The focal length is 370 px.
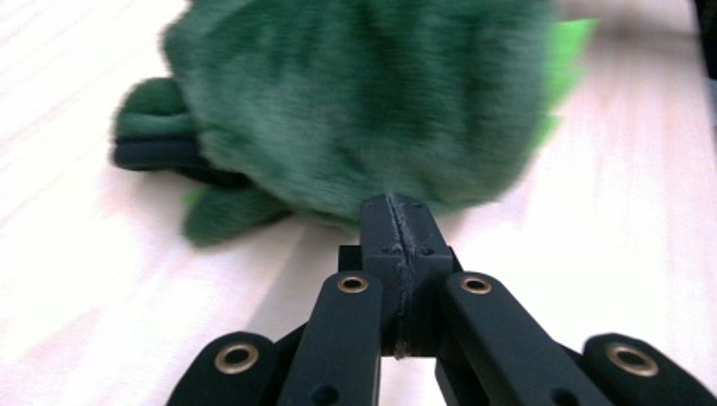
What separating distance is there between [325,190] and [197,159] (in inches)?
2.00

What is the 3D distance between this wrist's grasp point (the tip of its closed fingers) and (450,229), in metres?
0.056

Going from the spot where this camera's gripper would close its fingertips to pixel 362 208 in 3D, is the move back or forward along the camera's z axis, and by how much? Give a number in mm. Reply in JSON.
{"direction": "back", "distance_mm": 20}

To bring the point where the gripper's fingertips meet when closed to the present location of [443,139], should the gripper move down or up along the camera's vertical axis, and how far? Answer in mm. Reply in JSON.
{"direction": "up", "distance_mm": 26}

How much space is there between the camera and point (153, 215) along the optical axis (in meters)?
0.145

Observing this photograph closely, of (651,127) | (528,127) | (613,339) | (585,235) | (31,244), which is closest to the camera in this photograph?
(613,339)

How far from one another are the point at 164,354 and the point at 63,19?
0.632ft

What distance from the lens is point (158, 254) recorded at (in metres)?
0.137

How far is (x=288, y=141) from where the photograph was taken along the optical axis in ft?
0.388

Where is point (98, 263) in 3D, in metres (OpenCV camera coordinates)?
(-0.095, 0.022, 0.133)

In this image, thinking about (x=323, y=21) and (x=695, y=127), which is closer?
(x=323, y=21)

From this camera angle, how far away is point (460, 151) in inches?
4.29

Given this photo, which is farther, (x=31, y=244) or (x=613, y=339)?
(x=31, y=244)

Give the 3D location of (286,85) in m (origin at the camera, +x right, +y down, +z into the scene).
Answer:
(-0.023, -0.038, 0.118)

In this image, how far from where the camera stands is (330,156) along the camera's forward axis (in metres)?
0.121

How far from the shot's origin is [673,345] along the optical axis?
14.6cm

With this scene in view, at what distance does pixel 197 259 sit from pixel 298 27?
91 mm

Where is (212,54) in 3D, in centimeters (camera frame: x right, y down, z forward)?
(-4.8, -4.8, 11.9)

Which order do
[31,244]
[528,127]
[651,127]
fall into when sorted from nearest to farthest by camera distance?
[528,127] → [31,244] → [651,127]

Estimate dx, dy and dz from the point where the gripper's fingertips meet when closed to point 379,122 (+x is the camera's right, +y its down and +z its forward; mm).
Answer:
(-3, -33, 1)

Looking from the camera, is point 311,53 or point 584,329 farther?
point 584,329

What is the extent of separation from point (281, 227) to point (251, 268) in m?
0.020

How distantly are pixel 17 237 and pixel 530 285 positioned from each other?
0.650 feet

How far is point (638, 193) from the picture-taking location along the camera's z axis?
18.6 centimetres

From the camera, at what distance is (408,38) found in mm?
103

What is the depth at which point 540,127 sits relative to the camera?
10.1cm

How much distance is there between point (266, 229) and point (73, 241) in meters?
0.070
